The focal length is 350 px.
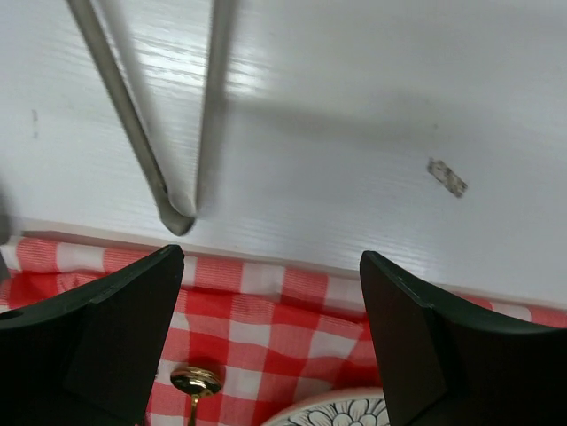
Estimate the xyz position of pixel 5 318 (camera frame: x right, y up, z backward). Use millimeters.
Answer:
(-59, -21, -73)

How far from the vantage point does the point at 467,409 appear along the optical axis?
2.63 inches

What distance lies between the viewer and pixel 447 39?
0.575 ft

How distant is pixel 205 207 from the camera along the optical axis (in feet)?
0.702

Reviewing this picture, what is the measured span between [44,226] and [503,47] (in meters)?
0.285

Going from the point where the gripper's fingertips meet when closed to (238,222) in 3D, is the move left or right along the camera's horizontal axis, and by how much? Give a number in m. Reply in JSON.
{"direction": "left", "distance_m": 0.022}

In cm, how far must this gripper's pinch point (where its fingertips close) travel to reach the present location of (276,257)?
7.9

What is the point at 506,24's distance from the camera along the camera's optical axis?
172 mm

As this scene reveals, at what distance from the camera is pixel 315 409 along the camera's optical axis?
270mm

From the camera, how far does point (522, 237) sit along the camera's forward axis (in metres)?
0.220

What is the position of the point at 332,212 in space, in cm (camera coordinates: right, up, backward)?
(3.0, 0.2, -21.5)

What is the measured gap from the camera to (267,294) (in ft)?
0.733

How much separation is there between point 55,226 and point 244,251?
0.398 feet

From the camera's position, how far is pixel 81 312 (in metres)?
0.078

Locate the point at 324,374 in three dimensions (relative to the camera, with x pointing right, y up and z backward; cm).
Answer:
(3.0, -11.7, -25.7)

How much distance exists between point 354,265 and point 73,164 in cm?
18.4

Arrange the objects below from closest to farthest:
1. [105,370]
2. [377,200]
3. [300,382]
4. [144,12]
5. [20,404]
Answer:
1. [20,404]
2. [105,370]
3. [144,12]
4. [377,200]
5. [300,382]

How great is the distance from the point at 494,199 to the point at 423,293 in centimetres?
15.1

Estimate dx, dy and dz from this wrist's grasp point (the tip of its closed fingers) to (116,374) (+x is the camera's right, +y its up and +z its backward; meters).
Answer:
(-0.039, -0.026, 0.056)

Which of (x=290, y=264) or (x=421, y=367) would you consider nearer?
(x=421, y=367)

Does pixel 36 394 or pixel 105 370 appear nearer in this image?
pixel 36 394

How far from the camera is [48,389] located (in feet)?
0.221

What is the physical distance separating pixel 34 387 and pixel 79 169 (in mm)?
170

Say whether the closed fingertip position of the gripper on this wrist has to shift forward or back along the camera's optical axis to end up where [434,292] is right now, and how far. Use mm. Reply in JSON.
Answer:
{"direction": "back", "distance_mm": 54}

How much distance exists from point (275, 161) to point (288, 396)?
7.33 inches

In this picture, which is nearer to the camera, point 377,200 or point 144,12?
point 144,12

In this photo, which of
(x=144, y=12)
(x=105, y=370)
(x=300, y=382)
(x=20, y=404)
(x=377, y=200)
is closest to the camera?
(x=20, y=404)
